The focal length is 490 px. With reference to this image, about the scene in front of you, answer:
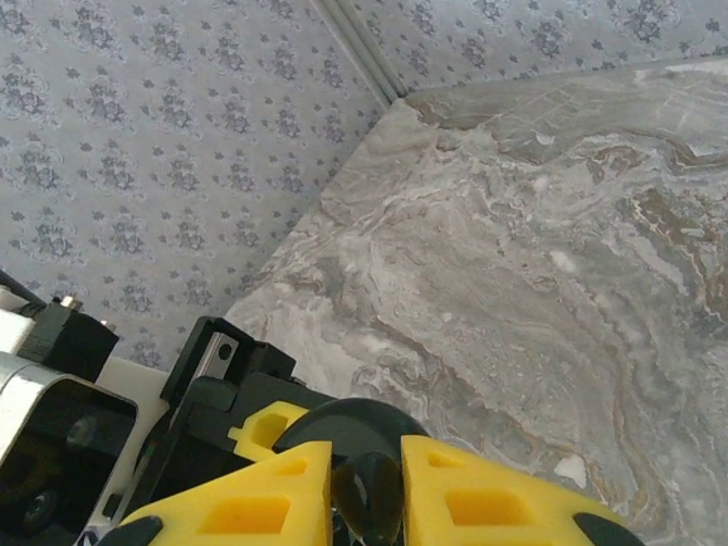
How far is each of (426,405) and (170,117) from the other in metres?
0.52

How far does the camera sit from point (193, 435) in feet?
0.51

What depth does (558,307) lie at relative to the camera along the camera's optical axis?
1.317 ft

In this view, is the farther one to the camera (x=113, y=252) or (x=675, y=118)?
(x=113, y=252)

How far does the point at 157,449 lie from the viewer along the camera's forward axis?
6.24 inches

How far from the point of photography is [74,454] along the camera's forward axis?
12.0 centimetres

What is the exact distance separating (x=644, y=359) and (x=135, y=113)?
2.103 ft

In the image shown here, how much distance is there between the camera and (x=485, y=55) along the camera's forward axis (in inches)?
26.95

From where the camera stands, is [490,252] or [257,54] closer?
[490,252]

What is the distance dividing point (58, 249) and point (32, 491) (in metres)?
0.60

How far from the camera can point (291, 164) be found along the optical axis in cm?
79.2

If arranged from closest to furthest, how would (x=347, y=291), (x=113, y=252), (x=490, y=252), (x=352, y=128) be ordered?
(x=490, y=252) < (x=347, y=291) < (x=113, y=252) < (x=352, y=128)

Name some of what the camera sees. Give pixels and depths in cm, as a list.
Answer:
- case lid (348, 422): 11.8 cm
- small pale fleck (573, 471): 31.9 cm

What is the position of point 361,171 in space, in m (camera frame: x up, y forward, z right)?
(0.153, 0.743, -0.004)

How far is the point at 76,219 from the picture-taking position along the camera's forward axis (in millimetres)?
625

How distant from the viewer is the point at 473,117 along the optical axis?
65.4 cm

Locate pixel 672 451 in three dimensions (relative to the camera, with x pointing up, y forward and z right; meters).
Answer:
(-0.108, 0.294, 0.187)

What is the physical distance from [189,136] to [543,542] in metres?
0.72
